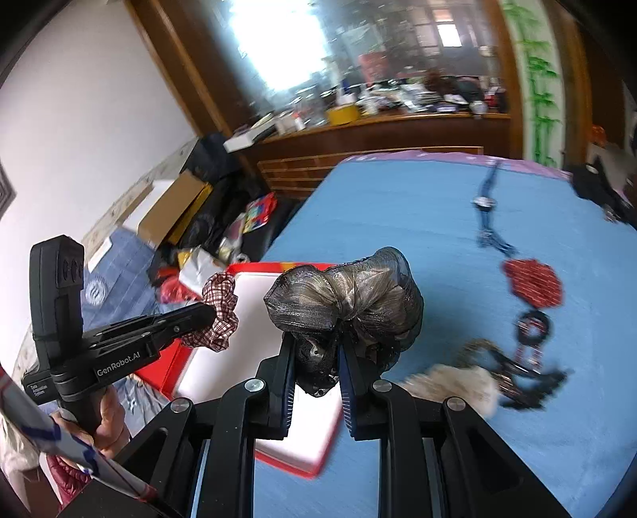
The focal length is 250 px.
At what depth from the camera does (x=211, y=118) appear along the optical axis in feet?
3.693

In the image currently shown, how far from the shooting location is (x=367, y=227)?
423mm

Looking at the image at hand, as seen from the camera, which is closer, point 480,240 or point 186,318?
point 186,318

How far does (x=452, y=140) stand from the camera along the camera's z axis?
1.857ft

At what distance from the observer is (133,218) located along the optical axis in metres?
1.006

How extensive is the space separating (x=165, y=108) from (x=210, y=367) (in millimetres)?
1645

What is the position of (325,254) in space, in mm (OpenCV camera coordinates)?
(19, -36, 417)

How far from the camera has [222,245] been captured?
1022mm

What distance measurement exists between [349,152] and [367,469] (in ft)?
2.834

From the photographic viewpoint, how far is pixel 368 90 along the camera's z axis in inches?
23.62

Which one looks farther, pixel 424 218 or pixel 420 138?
pixel 420 138

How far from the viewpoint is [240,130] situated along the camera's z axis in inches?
40.25

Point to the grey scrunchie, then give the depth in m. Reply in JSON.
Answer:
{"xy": [346, 295], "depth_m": 0.103}

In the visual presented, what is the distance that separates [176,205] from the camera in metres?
0.899

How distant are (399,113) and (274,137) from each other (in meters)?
0.516

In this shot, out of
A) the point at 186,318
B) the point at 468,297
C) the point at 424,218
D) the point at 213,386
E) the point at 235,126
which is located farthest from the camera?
the point at 235,126

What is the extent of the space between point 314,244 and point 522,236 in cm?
37.1

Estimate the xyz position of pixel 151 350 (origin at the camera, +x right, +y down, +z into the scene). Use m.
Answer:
(-0.107, 0.049, 0.129)

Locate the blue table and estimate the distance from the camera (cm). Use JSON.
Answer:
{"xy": [398, 207], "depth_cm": 42.9}
